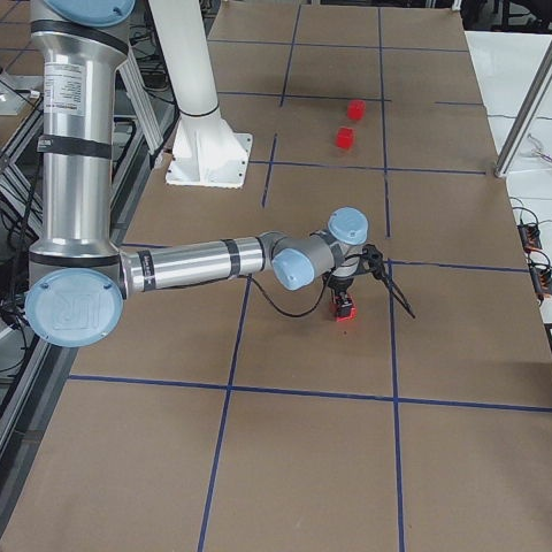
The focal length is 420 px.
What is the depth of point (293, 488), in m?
0.900
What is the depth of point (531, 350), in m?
1.079
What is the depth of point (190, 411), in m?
0.991
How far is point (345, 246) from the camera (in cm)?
81.0
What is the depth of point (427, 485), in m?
0.901
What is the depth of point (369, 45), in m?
1.952
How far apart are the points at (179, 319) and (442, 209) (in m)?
0.864
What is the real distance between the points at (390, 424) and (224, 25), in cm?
196.6
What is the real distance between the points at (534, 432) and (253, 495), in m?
0.638
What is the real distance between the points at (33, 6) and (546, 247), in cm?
144.1
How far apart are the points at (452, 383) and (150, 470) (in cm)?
71.8
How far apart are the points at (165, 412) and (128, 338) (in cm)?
23.1
